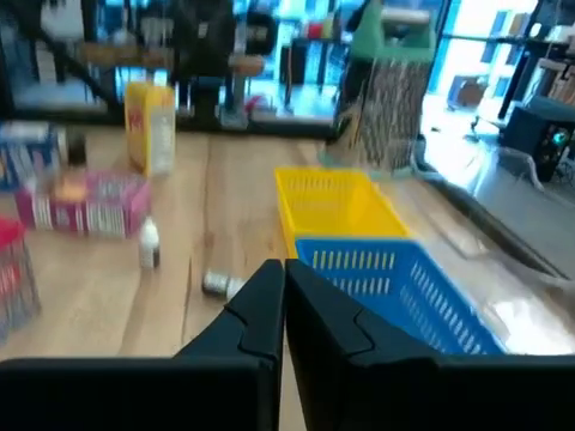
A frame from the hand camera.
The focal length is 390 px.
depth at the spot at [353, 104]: 0.60 m
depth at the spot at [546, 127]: 2.95 m
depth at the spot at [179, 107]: 0.71 m
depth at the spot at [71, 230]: 0.39 m
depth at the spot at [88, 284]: 0.33 m
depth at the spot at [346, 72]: 0.60 m
